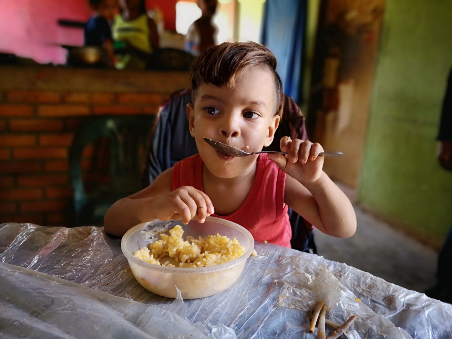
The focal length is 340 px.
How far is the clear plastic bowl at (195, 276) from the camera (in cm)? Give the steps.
Edges: (122, 251), (254, 243)
Actual size ≈ 28.8 cm
Size in the image = √((254 - 122)² + (251 - 243)²) = 132 px
Depth = focal length × actual size / size in the image = 340 × 28.8 / 132 = 74.2 cm
